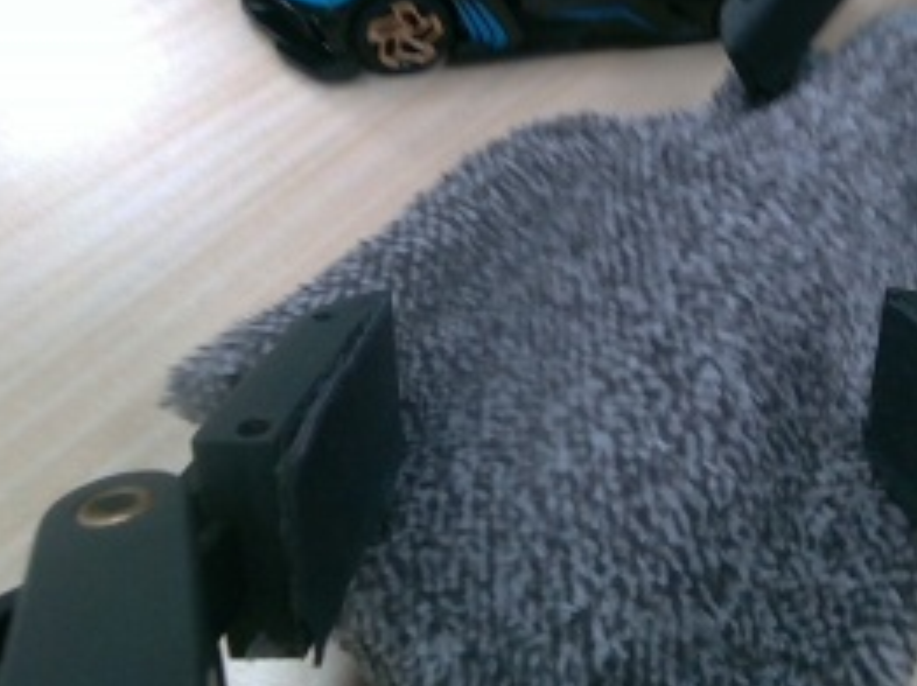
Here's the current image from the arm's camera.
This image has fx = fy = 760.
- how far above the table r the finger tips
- Roughly 0.024 metres.
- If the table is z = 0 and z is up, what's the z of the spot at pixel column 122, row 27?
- Roughly 0.000 metres.
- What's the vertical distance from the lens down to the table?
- Roughly 0.119 metres.
